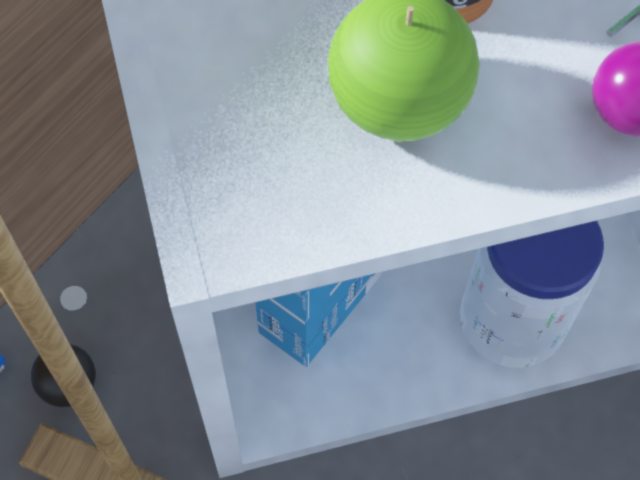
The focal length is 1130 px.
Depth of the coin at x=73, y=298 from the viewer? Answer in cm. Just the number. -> 80.7
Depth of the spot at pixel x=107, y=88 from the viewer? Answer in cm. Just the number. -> 122.8
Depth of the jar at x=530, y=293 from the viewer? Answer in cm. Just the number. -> 66.4
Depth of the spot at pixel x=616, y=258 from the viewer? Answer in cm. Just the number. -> 80.8
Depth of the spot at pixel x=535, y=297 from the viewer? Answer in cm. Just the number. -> 66.7
